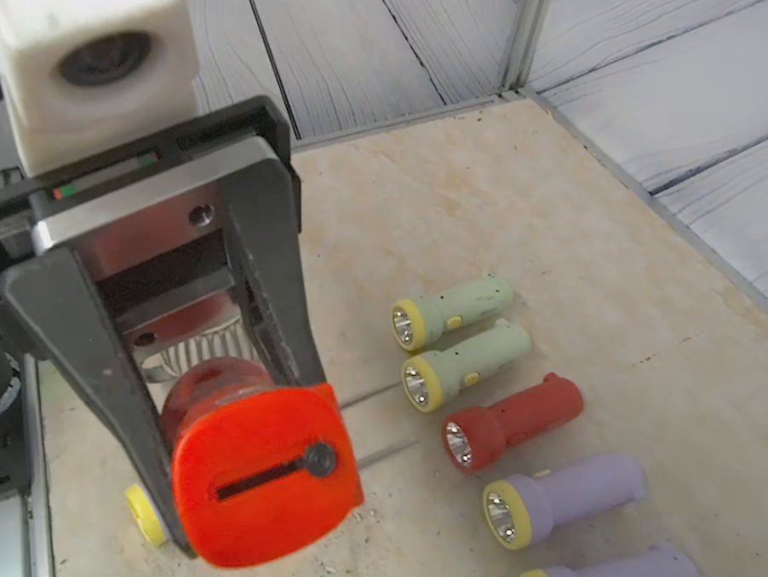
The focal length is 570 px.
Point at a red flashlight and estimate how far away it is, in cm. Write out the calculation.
Position in the image: (480, 429)
Edge pixels: (448, 451), (576, 387)
Apparent size = √((576 - 448)² + (451 - 387)²) = 143 px
Physical size ≈ 12.3 cm
Distance from the camera = focal length · physical size / apparent size = 570 · 12.3 / 143 = 49.0 cm
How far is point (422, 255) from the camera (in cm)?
61.9
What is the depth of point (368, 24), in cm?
73.4
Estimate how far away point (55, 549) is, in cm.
43.1
